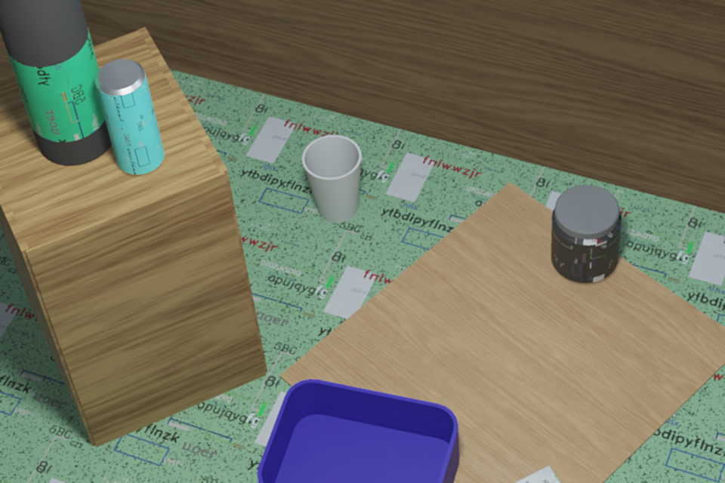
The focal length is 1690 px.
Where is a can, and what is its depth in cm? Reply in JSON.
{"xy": [130, 116], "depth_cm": 178.5}
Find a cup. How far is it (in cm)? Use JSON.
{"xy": [334, 176], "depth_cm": 231.6}
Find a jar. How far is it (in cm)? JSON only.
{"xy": [585, 234], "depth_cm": 213.0}
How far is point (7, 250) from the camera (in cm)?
231.8
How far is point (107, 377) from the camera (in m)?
2.018
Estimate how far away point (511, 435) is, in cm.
207.2
